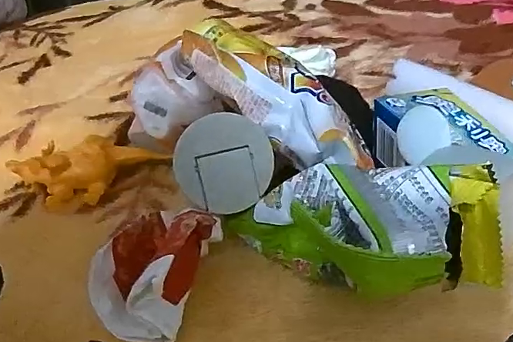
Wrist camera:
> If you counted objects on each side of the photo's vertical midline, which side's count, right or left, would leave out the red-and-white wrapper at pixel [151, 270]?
Right
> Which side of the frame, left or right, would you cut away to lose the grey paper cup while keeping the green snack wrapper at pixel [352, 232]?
Left
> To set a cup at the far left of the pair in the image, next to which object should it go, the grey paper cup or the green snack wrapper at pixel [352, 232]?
The grey paper cup
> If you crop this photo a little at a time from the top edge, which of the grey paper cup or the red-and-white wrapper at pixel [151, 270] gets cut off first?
The grey paper cup
